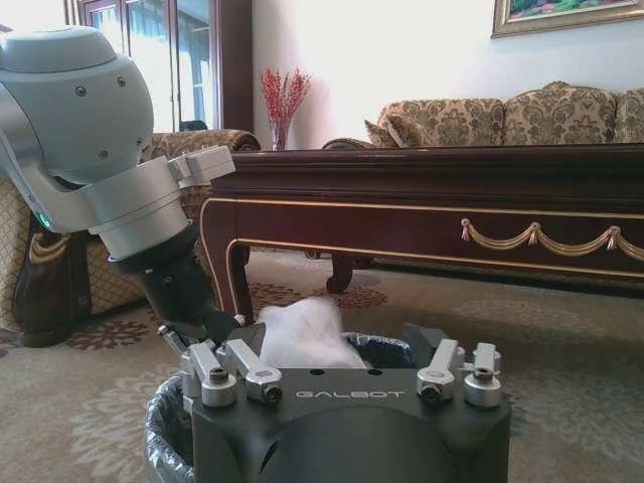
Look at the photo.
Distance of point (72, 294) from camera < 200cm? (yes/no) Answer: Yes.
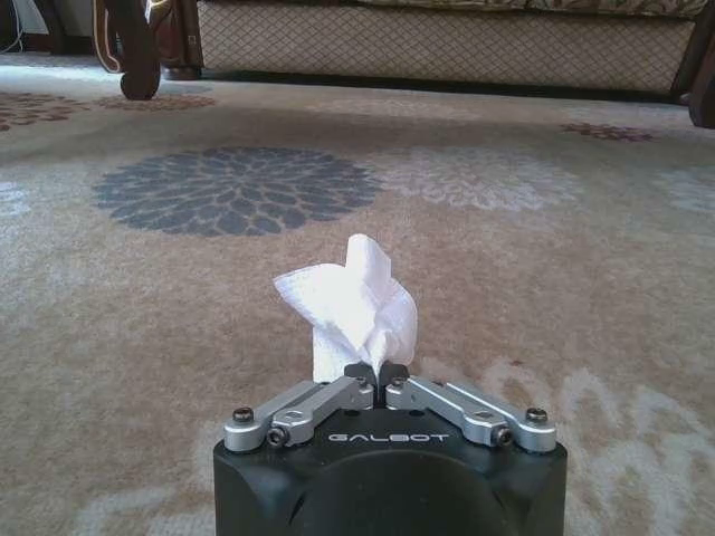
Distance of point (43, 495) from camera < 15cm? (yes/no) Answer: No.
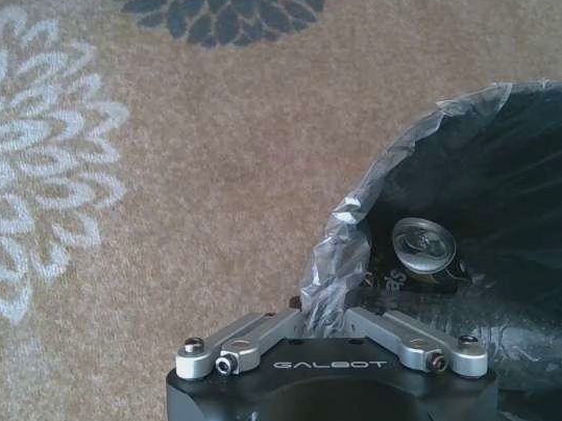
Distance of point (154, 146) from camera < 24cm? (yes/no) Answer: No.
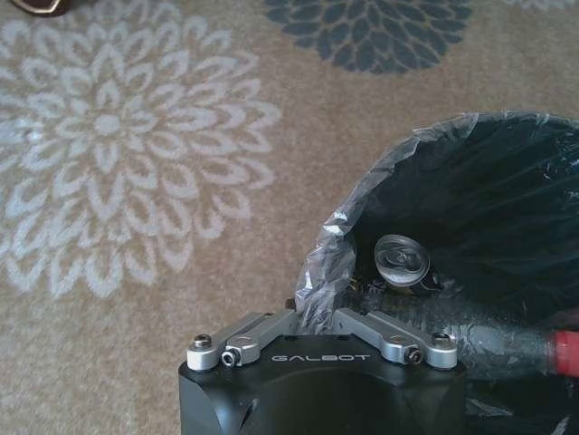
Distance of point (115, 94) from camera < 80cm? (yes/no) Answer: Yes.
